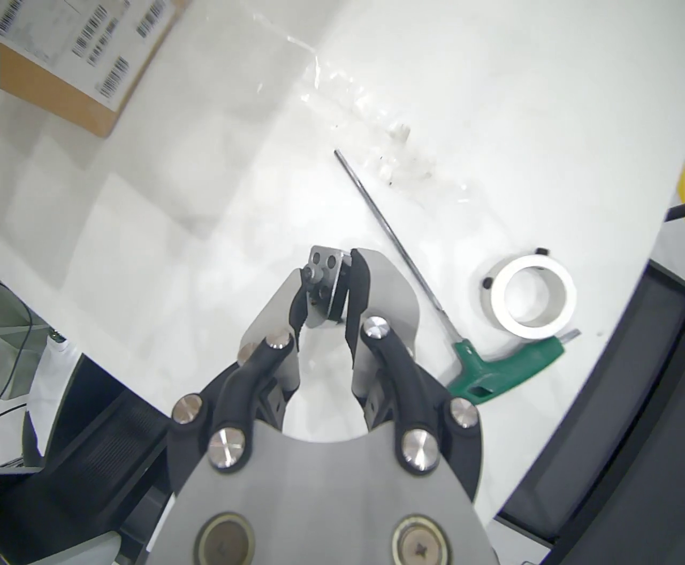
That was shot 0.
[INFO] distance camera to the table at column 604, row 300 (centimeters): 14.8
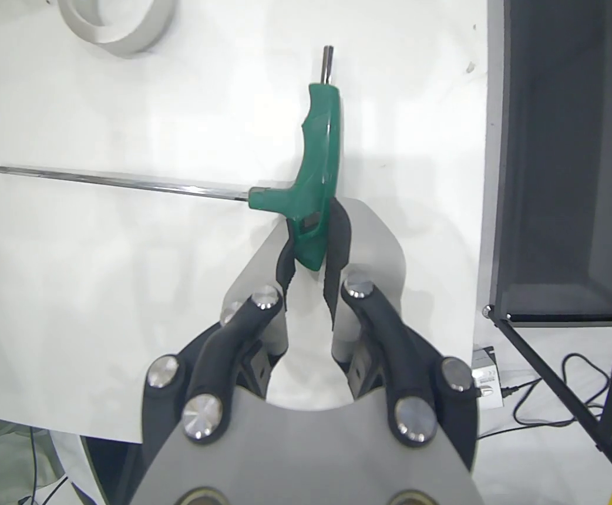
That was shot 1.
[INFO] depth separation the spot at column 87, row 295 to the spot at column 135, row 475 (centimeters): 37.4
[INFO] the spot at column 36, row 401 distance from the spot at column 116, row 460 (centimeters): 50.7
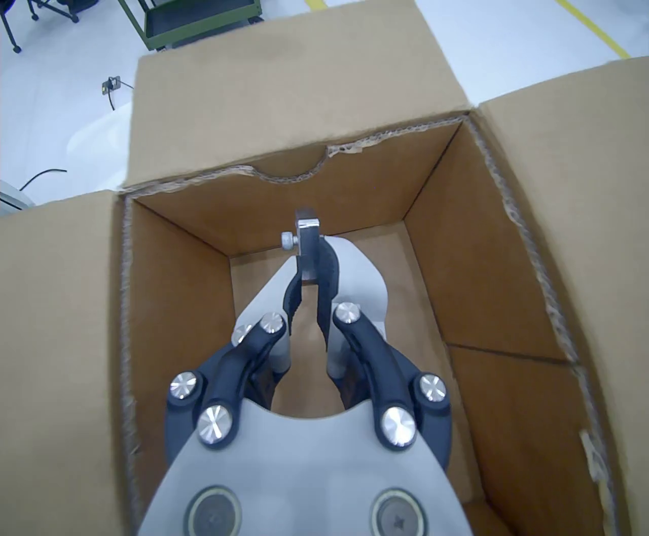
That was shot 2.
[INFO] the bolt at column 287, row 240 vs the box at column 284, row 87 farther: box
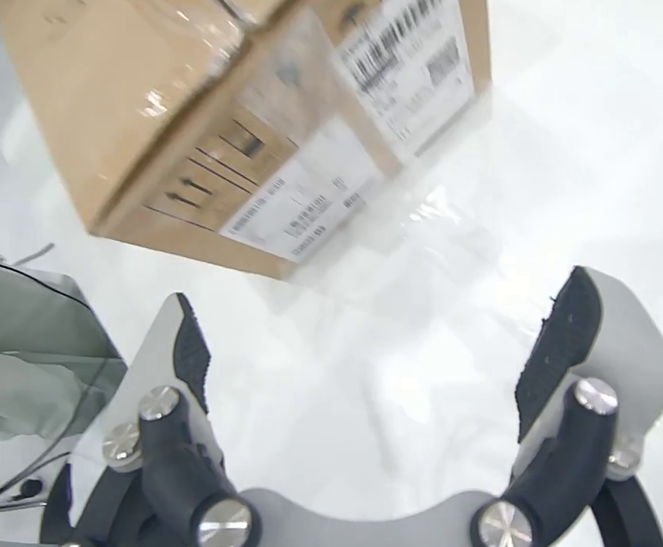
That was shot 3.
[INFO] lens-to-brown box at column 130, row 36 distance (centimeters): 18.9
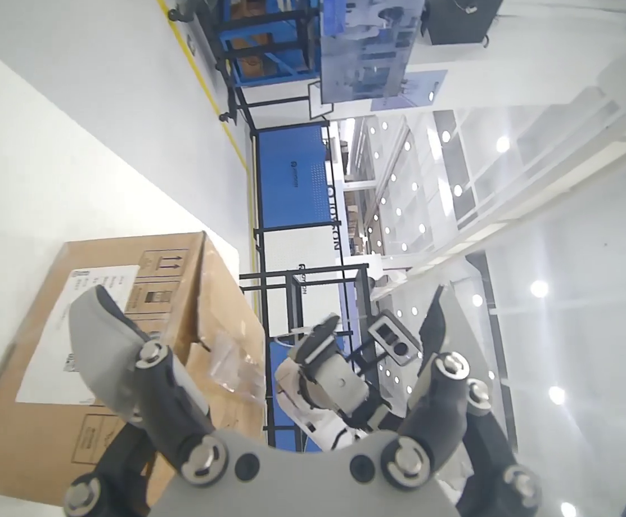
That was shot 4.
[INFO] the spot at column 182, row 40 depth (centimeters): 196.8
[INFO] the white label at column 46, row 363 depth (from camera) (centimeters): 20.3
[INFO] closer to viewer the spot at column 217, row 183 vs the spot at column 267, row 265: spot at column 217, row 183
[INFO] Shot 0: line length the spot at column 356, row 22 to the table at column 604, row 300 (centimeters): 25.3
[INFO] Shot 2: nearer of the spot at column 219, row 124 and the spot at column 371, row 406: spot at column 371, row 406
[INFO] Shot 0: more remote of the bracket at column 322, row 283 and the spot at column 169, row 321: spot at column 169, row 321
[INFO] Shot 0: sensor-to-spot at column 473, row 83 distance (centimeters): 16.1
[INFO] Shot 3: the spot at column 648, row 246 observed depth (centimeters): 20.7
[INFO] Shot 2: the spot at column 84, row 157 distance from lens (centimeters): 38.6
